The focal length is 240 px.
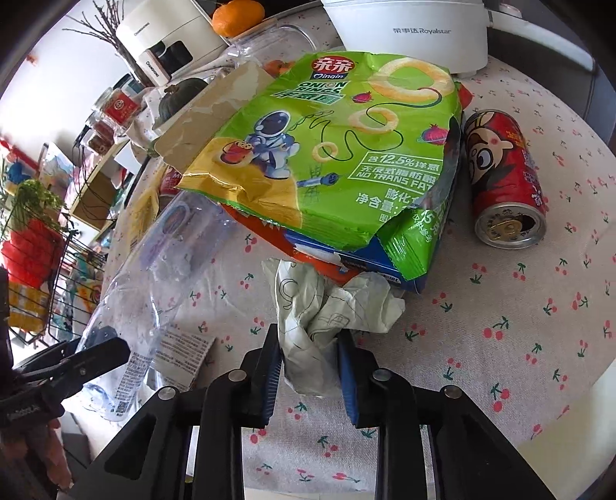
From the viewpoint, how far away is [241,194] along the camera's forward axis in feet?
0.363

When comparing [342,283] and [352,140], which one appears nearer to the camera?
[352,140]

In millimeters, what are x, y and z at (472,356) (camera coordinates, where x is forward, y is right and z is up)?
(107, 94, -49)

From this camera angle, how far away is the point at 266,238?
17.2 cm

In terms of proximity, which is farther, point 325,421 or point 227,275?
point 227,275

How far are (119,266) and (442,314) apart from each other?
413 millimetres

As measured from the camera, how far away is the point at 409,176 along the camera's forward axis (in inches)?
3.41

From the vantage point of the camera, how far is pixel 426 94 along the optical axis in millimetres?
103

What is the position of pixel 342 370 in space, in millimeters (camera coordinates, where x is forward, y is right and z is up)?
(96, 14, -44)

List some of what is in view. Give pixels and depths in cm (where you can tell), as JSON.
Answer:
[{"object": "red can", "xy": [504, 177]}, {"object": "green snack bag", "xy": [327, 153], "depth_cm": 11.2}]

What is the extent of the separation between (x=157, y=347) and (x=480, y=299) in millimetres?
236

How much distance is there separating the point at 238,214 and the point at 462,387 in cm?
18.5

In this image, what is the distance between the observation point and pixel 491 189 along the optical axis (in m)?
0.092

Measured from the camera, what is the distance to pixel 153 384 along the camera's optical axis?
0.484 feet

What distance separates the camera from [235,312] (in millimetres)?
179

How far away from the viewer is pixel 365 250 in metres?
0.115

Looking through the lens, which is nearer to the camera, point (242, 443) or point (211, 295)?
point (242, 443)

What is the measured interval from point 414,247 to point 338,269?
0.239ft
